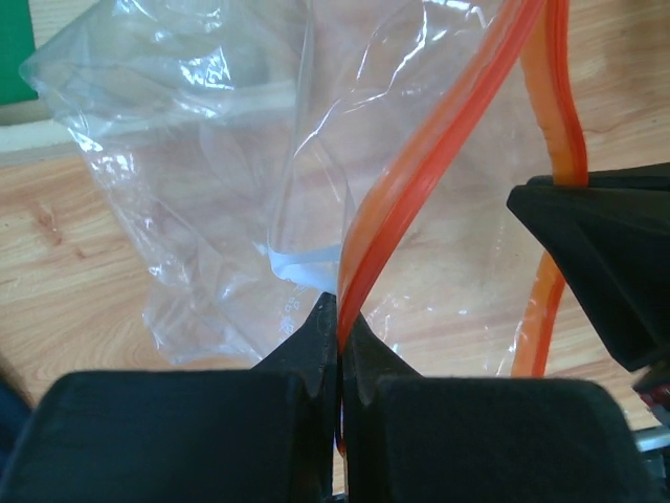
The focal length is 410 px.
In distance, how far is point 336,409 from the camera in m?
0.09

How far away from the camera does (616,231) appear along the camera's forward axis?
5.17 inches

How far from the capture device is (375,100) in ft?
0.97

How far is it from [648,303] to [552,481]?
0.13m

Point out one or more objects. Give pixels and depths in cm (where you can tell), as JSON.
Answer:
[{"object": "small white label", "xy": [304, 267]}, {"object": "zip-top bag", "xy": [188, 157], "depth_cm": 30.4}, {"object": "zipper", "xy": [419, 178]}]

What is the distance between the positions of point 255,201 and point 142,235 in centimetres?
9.4

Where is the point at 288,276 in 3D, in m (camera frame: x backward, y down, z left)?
(-0.317, 0.016, 0.041)

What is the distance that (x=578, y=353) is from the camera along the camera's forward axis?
1.081 ft

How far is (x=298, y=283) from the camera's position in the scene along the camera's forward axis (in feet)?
1.04

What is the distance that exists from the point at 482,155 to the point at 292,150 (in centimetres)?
14.1

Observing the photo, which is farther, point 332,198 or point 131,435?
point 332,198

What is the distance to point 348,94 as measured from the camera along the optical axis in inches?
11.63

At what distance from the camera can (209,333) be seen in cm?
33.0

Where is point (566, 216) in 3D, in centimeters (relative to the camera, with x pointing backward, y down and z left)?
(-14.8, -1.4, -8.2)

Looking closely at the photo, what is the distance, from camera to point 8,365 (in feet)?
1.11

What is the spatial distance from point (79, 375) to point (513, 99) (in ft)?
1.06

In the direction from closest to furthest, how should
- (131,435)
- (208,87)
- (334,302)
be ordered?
(131,435), (334,302), (208,87)

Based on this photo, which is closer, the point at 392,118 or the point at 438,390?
the point at 438,390
